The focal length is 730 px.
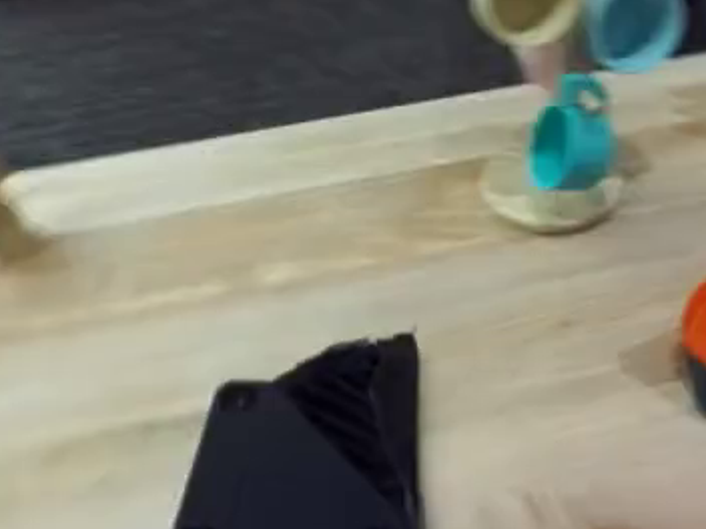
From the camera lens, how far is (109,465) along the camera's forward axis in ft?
1.397

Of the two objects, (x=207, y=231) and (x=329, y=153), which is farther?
(x=329, y=153)

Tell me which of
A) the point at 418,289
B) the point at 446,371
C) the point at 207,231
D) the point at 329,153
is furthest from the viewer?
the point at 329,153

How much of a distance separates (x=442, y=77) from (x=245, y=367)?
1.926 meters

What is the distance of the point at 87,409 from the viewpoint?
456 mm

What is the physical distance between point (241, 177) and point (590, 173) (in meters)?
0.276

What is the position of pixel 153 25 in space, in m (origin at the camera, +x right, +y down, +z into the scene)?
(-0.706, -0.854, 2.732)

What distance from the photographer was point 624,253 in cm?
47.3

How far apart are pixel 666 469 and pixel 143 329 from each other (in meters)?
0.334

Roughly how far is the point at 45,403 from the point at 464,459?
0.855 feet

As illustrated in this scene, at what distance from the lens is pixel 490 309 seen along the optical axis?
458 millimetres

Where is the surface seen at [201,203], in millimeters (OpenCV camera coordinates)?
(-114, -46, 574)

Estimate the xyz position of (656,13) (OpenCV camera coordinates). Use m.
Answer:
(0.185, -0.153, 0.437)

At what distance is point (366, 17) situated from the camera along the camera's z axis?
100.85 inches

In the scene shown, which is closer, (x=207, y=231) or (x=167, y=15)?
(x=207, y=231)

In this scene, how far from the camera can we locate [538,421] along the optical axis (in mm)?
398

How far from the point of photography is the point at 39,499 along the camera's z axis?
418 mm

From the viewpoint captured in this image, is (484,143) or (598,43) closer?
(598,43)

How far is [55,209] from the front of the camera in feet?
1.959

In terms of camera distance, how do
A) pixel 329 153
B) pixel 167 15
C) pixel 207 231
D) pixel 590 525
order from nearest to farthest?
1. pixel 590 525
2. pixel 207 231
3. pixel 329 153
4. pixel 167 15

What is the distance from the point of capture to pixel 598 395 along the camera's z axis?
40.2cm

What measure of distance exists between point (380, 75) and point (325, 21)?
0.414 meters

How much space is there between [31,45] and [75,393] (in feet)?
8.609
